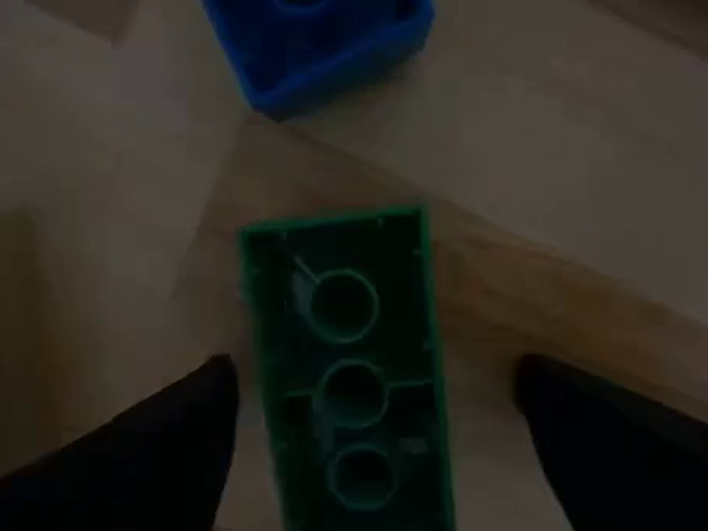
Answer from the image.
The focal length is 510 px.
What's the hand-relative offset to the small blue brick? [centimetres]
2 left, then 6 up, then 1 back

